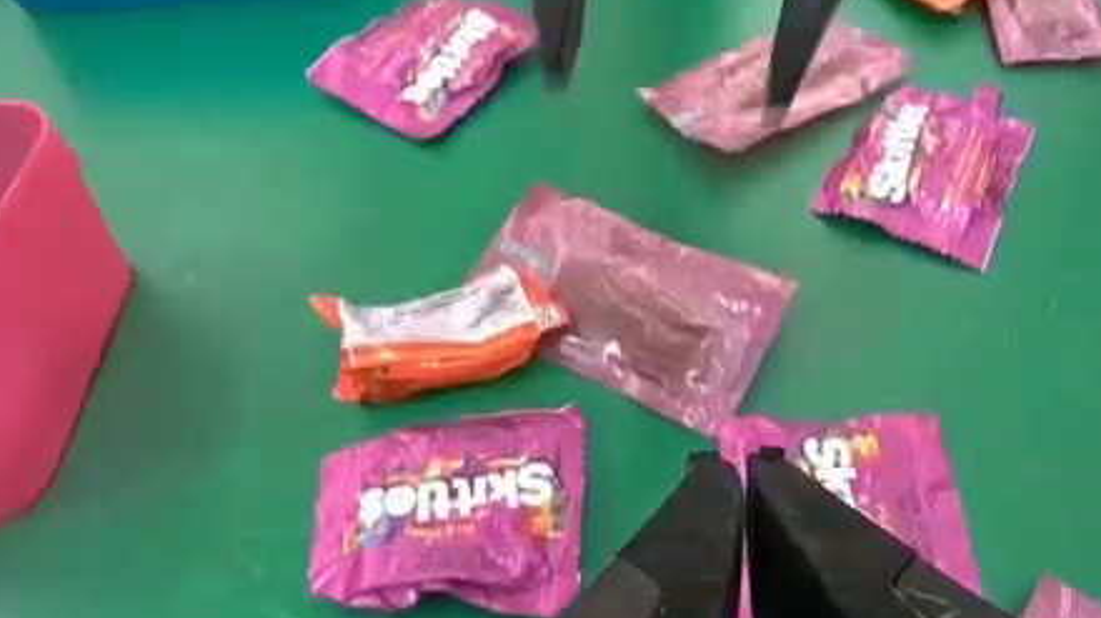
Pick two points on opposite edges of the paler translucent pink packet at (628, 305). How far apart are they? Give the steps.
True size ≈ 10.9 cm
Edge pixels: (489, 247), (759, 360)
Size in pixels = √((759 - 489)² + (360 - 247)²) = 293 px
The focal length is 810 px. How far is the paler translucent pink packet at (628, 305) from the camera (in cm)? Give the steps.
Distance = focal length × true size / size in pixels = 810 × 10.9 / 293 = 30.1 cm
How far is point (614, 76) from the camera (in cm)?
36.3
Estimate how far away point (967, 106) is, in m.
0.341
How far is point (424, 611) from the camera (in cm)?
23.3
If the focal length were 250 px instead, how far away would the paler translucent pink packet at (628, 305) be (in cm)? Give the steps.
Distance = focal length × true size / size in pixels = 250 × 10.9 / 293 = 9.3 cm
